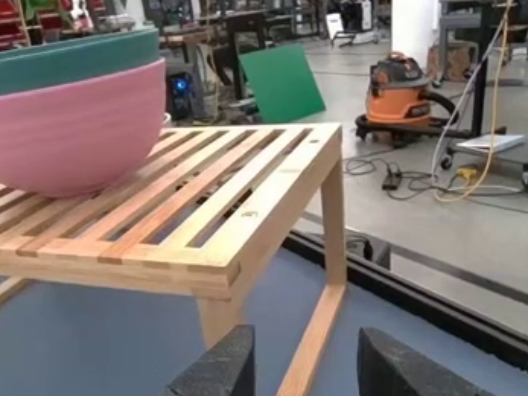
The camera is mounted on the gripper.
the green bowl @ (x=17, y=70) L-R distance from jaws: Left 14.6 cm.
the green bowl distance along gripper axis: 19.3 cm.
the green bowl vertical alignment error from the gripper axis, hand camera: Up 6.0 cm.
